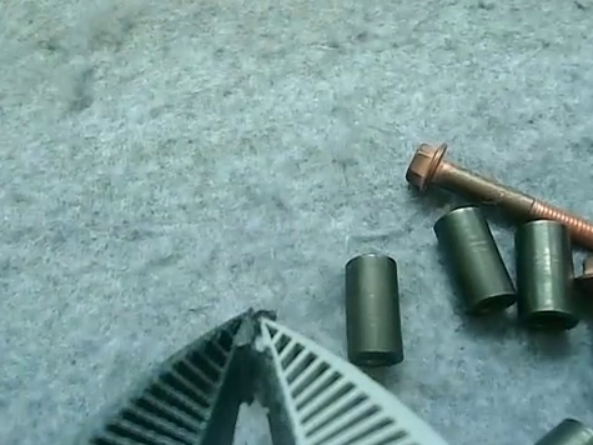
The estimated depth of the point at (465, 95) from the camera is 24.3 centimetres.
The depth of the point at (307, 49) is 26.5 centimetres.
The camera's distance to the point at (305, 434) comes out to 9.1 centimetres.
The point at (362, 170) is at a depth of 22.8 centimetres.
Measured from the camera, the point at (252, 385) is 11.9 centimetres away.
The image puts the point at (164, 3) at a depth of 29.1 centimetres.
